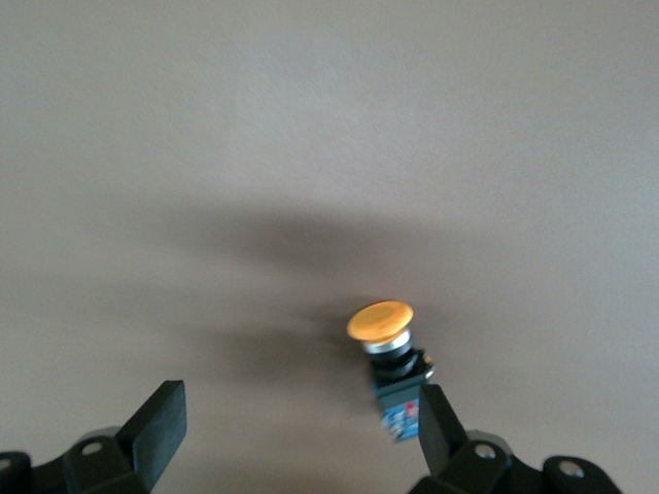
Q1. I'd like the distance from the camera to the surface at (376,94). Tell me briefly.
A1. Somewhere near 23.3 centimeters.

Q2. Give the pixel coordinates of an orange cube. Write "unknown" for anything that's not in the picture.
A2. unknown

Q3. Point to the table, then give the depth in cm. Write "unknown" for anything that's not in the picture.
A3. (309,154), 23.8 centimeters

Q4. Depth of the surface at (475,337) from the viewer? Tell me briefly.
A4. Around 26.0 centimeters.

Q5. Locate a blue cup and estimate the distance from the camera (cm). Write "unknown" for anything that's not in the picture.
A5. unknown

